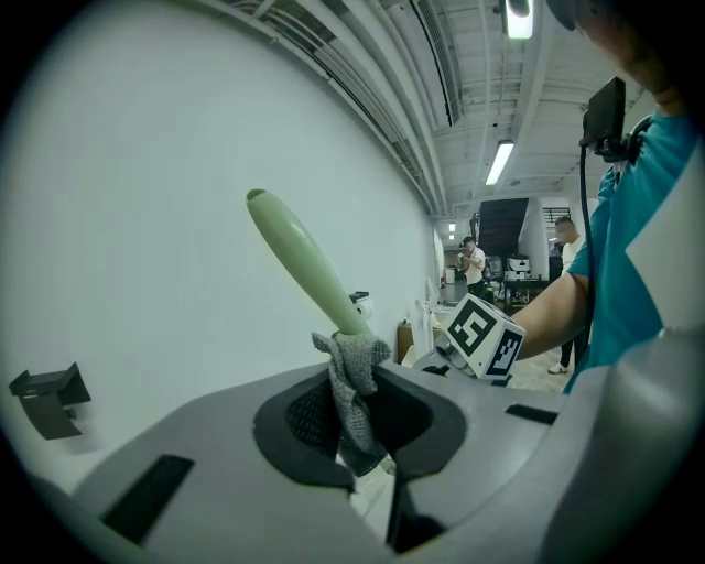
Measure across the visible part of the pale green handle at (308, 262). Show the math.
Physical size ≈ 2.1 cm
Edge pixels: (291, 275), (322, 253)
Size in pixels = √((322 - 291)² + (275 - 253)²) = 38 px
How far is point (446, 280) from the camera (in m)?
6.130
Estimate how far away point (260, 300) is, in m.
0.513
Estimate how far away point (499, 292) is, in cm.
333.3
